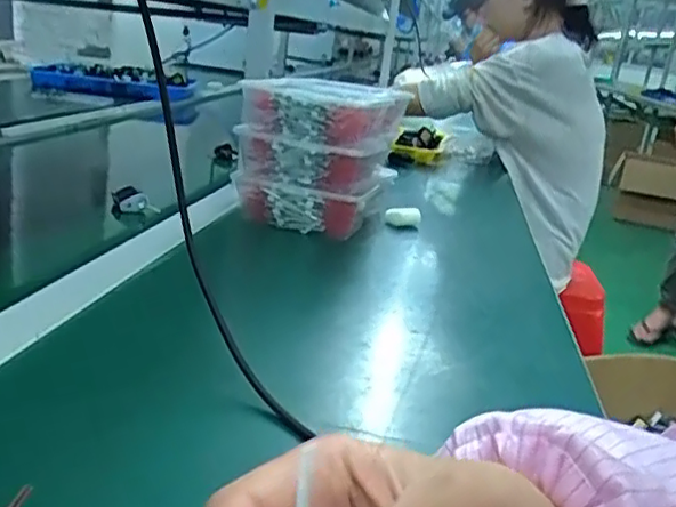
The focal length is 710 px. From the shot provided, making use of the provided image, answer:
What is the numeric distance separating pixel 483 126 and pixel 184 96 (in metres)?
0.890

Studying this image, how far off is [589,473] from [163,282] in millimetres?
478

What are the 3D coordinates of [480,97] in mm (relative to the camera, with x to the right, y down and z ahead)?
(287, -315, 1436)

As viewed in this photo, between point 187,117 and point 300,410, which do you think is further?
point 187,117

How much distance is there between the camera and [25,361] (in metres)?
0.466

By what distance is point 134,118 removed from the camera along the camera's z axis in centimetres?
161.2

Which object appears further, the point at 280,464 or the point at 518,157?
the point at 518,157

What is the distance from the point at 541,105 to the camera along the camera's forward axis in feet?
4.810

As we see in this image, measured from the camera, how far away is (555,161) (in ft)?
4.855

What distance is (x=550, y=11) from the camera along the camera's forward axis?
4.914ft

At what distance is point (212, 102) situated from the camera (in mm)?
2114

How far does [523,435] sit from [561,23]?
1452 mm

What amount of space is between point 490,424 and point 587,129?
4.569 ft

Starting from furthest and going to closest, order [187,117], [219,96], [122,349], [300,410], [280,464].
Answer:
[219,96]
[187,117]
[300,410]
[122,349]
[280,464]

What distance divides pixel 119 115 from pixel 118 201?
749 mm

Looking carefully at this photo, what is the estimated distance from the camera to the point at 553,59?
1.484 metres

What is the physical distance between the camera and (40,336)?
49.5cm

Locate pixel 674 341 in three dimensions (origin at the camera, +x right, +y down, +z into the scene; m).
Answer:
(1.215, 0.320, 2.567)

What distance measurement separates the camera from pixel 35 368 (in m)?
0.462

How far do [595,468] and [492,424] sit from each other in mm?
39

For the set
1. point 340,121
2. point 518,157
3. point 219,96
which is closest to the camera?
point 340,121

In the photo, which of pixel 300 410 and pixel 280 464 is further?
pixel 300 410

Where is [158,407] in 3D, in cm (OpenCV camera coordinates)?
(-11.6, 9.9, 45.8)
